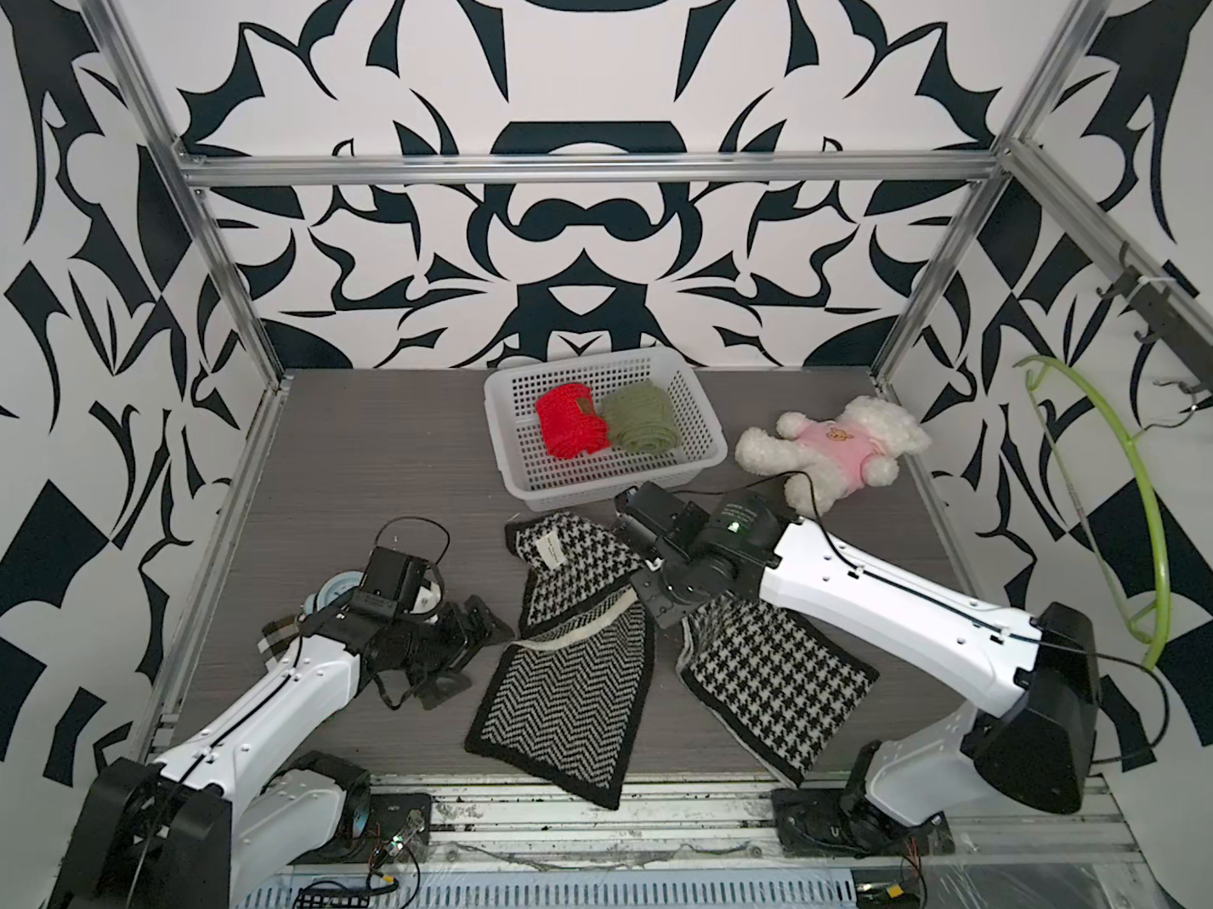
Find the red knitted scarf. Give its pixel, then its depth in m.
(569, 431), 1.041 m
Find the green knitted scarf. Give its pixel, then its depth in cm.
(641, 417), 106.1 cm
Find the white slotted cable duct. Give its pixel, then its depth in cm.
(751, 889), 72.3 cm
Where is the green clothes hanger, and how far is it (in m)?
(1159, 647), 0.656 m
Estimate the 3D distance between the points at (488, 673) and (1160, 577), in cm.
75.8
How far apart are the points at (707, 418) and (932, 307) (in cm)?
46.4
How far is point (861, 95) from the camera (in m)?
0.878
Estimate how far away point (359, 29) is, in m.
0.809
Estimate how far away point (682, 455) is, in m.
1.087
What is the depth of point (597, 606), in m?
0.813
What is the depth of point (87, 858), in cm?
41.1
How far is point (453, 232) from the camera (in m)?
1.036
